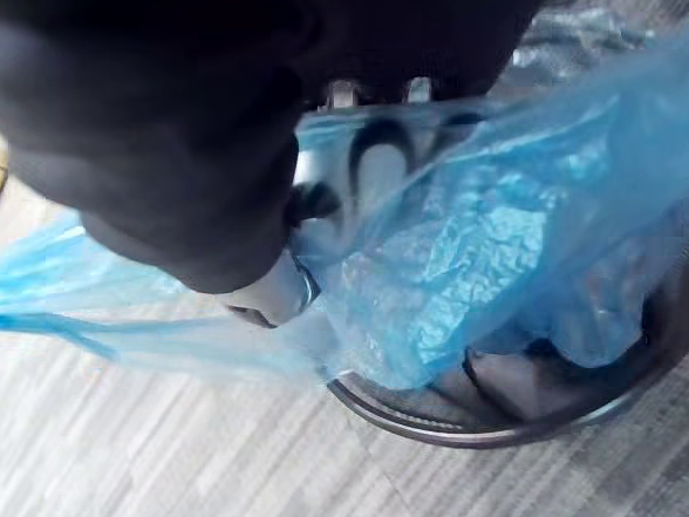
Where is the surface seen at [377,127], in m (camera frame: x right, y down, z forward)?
(0.009, -0.036, 0.099)

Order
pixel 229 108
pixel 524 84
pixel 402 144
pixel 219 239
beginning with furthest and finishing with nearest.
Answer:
pixel 524 84, pixel 402 144, pixel 219 239, pixel 229 108

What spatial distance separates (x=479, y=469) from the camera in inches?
15.29

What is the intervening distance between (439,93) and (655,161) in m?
0.08

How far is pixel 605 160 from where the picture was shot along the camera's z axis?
0.11 metres

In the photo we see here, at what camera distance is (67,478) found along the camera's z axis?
0.97 meters

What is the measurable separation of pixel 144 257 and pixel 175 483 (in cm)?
85.1

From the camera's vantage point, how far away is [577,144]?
10.2 cm

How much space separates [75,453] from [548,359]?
4.333 ft

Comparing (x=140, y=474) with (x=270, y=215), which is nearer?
(x=270, y=215)

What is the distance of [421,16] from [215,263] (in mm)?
59

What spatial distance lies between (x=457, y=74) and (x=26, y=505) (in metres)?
1.68

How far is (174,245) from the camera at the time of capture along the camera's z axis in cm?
6.5

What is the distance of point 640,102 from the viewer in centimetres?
11.0

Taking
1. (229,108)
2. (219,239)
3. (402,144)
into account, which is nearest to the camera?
(229,108)

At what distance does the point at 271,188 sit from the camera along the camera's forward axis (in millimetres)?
64

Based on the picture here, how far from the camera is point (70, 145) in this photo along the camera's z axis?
4.3cm

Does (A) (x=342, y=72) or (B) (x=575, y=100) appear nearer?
(A) (x=342, y=72)

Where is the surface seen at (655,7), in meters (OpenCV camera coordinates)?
(0.392, -0.316, 0.461)

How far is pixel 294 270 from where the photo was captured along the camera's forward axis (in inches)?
4.07

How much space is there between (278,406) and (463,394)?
50.6 cm

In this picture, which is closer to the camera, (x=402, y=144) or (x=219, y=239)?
(x=219, y=239)

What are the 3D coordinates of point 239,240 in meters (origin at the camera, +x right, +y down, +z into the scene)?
(-0.021, -0.003, 0.070)
